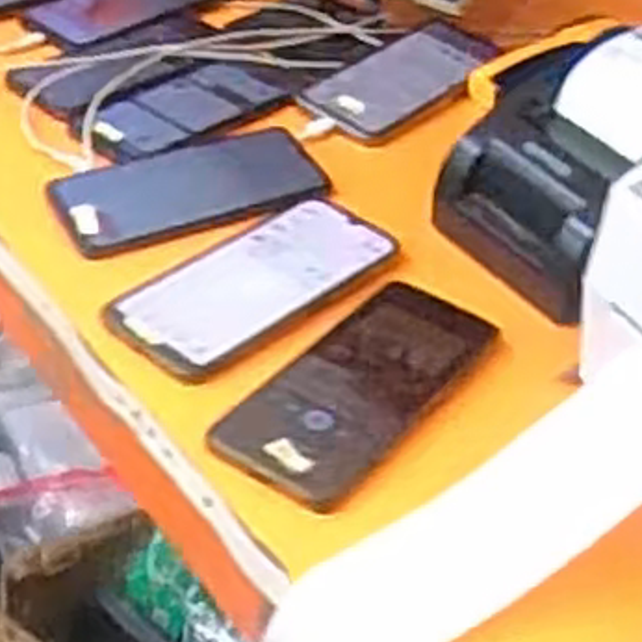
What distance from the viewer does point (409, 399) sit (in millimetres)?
660

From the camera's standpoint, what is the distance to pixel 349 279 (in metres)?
0.739

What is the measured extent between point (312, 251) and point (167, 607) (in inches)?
18.97

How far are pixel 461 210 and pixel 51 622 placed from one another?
0.609 metres

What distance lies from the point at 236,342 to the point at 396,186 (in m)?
0.226

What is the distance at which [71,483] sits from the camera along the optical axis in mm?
1506

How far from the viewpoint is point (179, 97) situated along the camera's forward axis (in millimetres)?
896

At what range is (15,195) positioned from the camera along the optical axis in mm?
915

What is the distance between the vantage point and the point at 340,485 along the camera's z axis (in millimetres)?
614

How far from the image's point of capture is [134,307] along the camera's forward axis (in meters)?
0.721

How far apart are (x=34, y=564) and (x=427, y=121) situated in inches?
21.40

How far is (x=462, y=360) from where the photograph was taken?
69.5 centimetres

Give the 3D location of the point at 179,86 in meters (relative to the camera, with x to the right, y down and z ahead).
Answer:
(-0.099, -0.167, 0.905)

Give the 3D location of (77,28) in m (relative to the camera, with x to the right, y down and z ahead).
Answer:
(-0.189, -0.229, 1.007)

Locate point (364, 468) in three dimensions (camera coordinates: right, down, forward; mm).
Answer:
(22, 73, 630)

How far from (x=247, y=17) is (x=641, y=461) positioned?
1.865 ft

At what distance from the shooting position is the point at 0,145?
92.1 cm

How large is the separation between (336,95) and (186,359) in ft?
0.961
